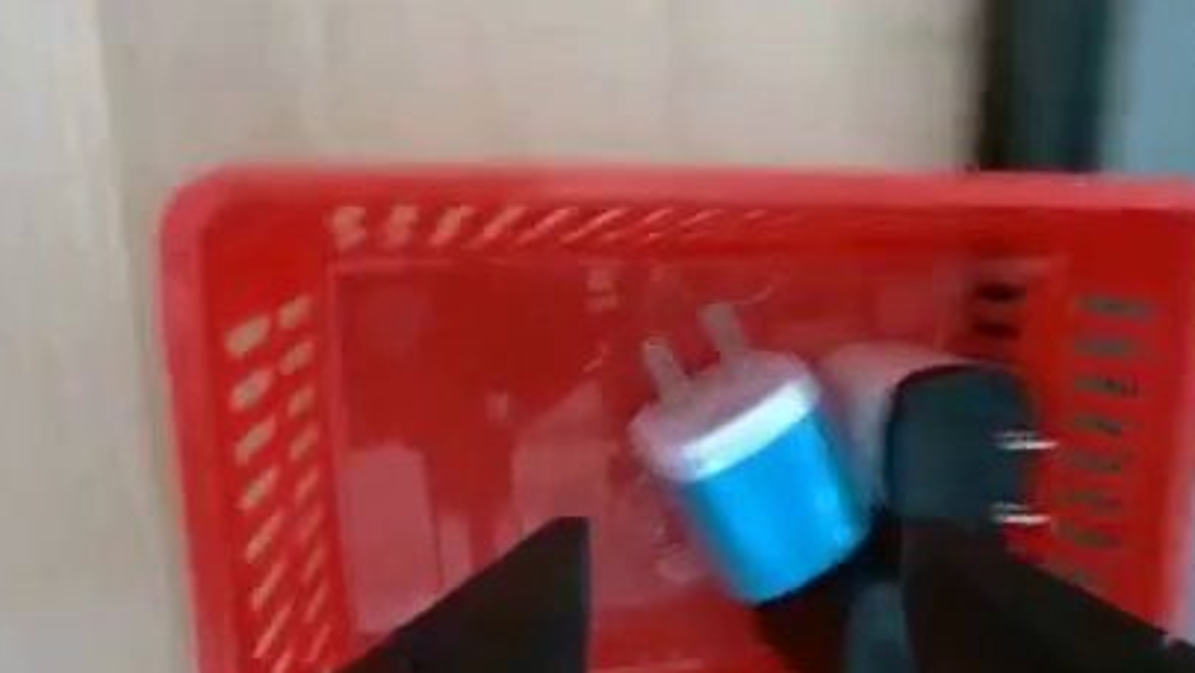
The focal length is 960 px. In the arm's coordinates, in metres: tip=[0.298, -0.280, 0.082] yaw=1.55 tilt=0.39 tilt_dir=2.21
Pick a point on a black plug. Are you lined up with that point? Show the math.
Black plug: pixel (969, 456)
Spot straight below the gripper: (588, 445)
Gap right in the picture ≈ 0.058 m
Gap up in the picture ≈ 0.001 m
Picture right, in the arm's axes = (cos(yaw), sin(yaw)) = (cos(1.55), sin(1.55)) = (0.021, 1.000)
Picture up, in the arm's axes = (-sin(yaw), cos(yaw)) = (-1.000, 0.021)
Move = gap right · picture right + gap up · picture up = 0.058 · (0.021, 1.000) + 0.001 · (-1.000, 0.021) = (0.000, 0.058) m
Goal = tip + move = (0.298, -0.280) + (0.000, 0.058) = (0.298, -0.222) m
Length of the move = √(0.000² + 0.058²) = 0.058 m
Lined up (within 0.02 m)? 0.058 ≥ 0.02, so no
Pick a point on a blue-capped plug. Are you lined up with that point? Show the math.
Blue-capped plug: pixel (756, 482)
Spot straight below the gripper: (588, 445)
Gap right in the picture ≈ 0.020 m
Gap up in the picture ≈ -0.002 m
Picture right, in the arm's axes = (cos(yaw), sin(yaw)) = (cos(1.55), sin(1.55)) = (0.021, 1.000)
Picture up, in the arm's axes = (-sin(yaw), cos(yaw)) = (-1.000, 0.021)
Move = gap right · picture right + gap up · picture up = 0.020 · (0.021, 1.000) + (-0.002) · (-1.000, 0.021) = (0.002, 0.020) m
Goal = tip + move = (0.298, -0.280) + (0.002, 0.020) = (0.300, -0.260) m
Length of the move = √(0.002² + 0.020²) = 0.02010 m
Lined up (within 0.02 m)? 0.02010 ≥ 0.02, so no
